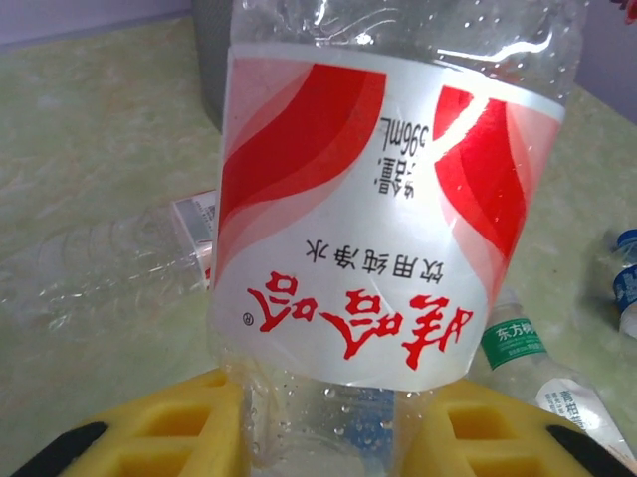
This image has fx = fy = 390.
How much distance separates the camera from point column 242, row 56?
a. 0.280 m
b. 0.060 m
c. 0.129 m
b.
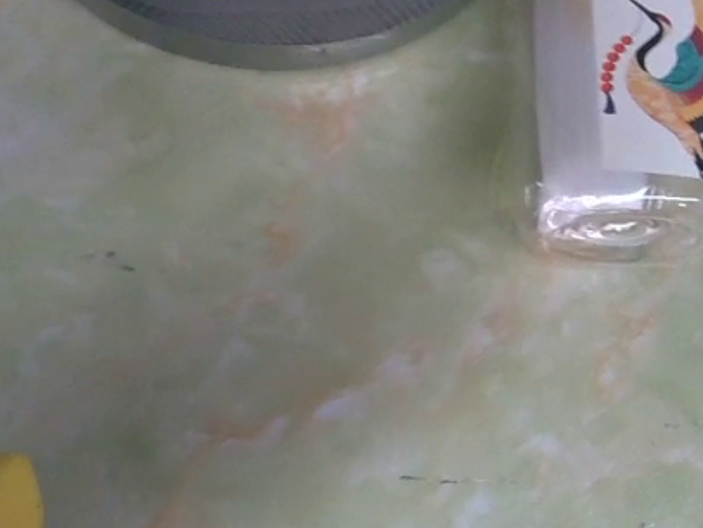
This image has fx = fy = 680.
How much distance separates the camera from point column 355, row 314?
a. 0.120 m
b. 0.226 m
b.
